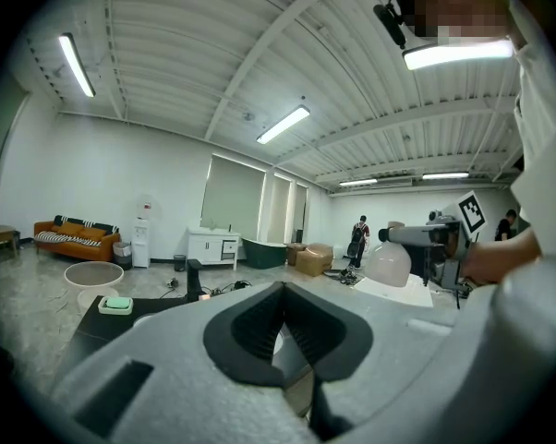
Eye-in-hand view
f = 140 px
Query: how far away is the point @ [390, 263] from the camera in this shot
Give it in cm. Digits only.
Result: 18
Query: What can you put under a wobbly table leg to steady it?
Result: A folded piece of cardboard
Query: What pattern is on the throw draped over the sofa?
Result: It has black and white stripes.
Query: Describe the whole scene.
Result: A gripper with black jaws is in the foreground of a large, bright room with white walls and long ceiling lights. An orange sofa, a white cabinet, a dark green tub and some cardboard boxes stand further back. A person in dark clothes is standing in the background.
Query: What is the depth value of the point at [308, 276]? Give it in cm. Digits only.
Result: 304
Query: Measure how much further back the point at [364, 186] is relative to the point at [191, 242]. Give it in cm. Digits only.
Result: 221
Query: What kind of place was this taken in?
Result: A large indoor room, like a workshop or lab
